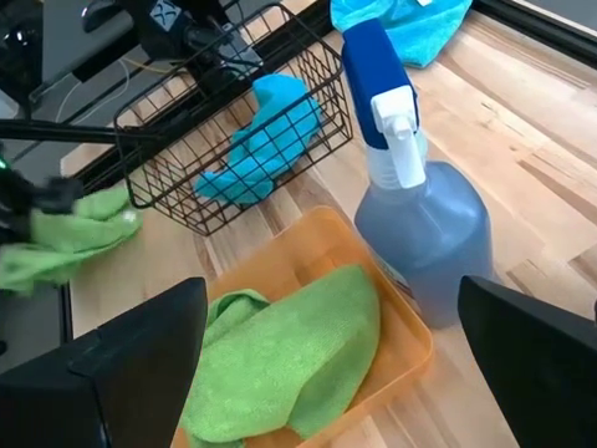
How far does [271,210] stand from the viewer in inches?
21.07

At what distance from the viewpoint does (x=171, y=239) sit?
0.584m

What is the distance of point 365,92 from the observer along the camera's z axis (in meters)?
0.174

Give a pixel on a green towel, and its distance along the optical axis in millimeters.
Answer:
[69, 237], 539 millimeters

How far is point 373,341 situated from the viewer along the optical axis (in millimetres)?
363

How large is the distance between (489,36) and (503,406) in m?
0.577

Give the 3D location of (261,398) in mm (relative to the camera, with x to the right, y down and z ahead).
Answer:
(-29, 139, 319)

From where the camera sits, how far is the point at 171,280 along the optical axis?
21.37 inches

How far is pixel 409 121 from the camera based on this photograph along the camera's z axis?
163 millimetres

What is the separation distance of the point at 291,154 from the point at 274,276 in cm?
15.9

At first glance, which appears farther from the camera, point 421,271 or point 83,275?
point 83,275

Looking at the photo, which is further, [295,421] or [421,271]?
[295,421]

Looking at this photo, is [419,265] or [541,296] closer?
[419,265]

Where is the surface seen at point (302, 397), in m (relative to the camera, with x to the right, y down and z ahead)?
(0.004, 0.143, 0.330)

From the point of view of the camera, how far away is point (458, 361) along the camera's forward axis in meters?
0.355

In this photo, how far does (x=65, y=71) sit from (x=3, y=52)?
300.0 cm

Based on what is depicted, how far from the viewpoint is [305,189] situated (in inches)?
20.90

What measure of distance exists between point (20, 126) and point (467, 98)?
0.635 m
